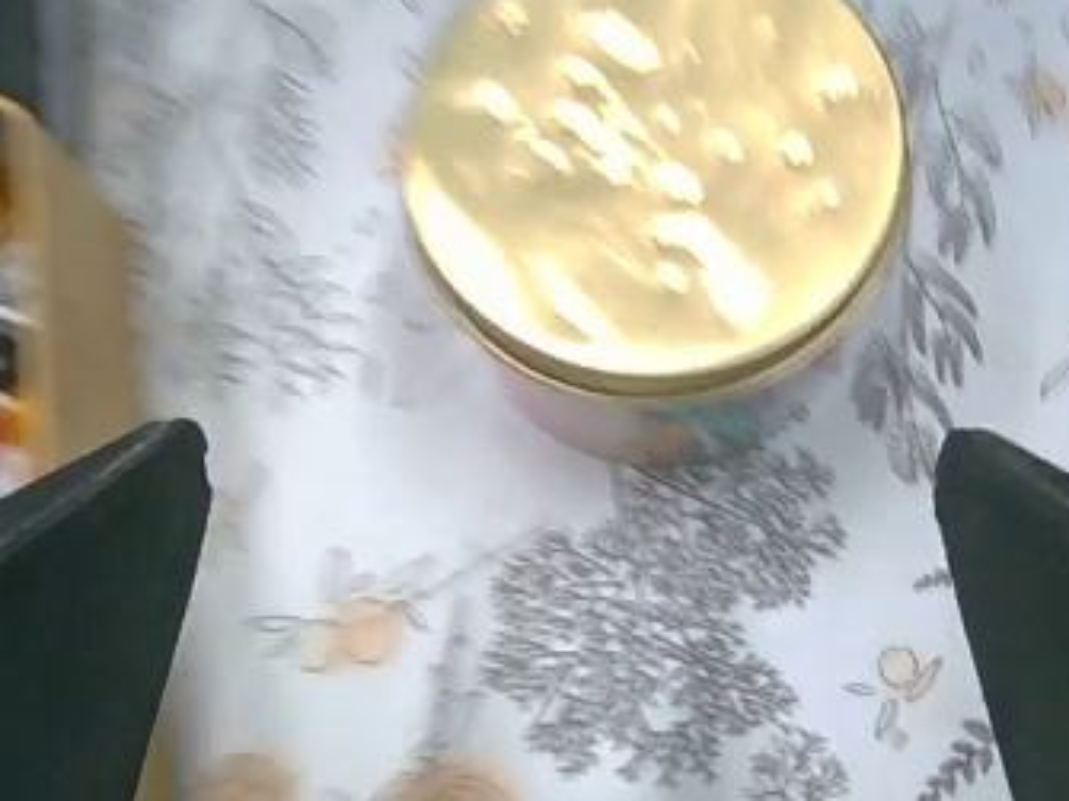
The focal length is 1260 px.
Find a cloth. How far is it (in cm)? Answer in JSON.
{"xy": [582, 757], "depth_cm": 23.3}
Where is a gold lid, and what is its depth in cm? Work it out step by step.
Pixel: (652, 142)
Edges: (420, 239), (892, 81)
Apparent span = √((892 - 420)² + (239 - 81)²) = 498 px
True span ≈ 8.0 cm
Distance = focal length × true span / apparent span = 1260 × 8.0 / 498 = 20.2 cm
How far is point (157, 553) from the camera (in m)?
0.134
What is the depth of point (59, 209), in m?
0.238
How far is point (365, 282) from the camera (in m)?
0.269
